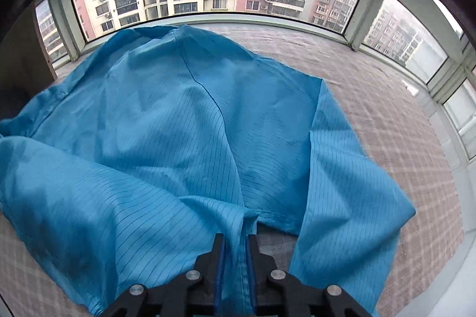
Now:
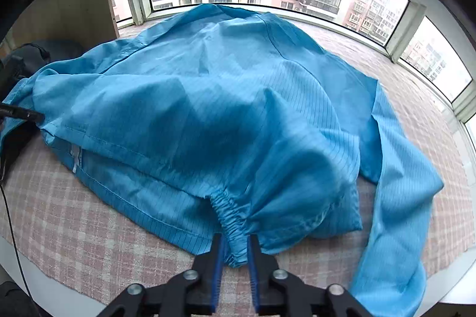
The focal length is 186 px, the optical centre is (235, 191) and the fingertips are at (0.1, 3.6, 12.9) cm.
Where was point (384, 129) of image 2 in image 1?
[321, 154]
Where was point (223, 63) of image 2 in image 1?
[123, 108]
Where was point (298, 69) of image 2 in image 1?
[201, 96]
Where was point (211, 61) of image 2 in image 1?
[110, 109]
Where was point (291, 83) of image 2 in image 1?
[189, 118]
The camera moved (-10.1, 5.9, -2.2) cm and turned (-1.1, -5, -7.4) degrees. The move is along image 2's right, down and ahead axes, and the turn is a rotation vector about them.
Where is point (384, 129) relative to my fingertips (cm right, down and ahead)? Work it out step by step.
In image 1: (321, 154)
Lens distortion: too large to triangulate
Depth by eye ~ 18.1 cm
Right of the camera ~ 20.2 cm
Down from the camera ~ -8.4 cm
Offset = (right, down, depth) - fingertips = (20.2, -8.4, 18.1) - (0.1, 3.6, 12.9) = (20.1, -12.0, 5.2) cm
Between the fingers? no
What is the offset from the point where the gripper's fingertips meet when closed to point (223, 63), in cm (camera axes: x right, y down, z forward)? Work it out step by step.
In image 1: (123, 108)
Lens distortion: too large to triangulate
Depth by eye ~ 23.2 cm
Right of the camera ~ -1.8 cm
Down from the camera ~ -19.3 cm
Offset = (right, down, depth) - fingertips = (-1.8, -19.3, 23.2) - (0.1, 3.6, 12.9) = (-1.9, -22.9, 10.3) cm
Between the fingers? no
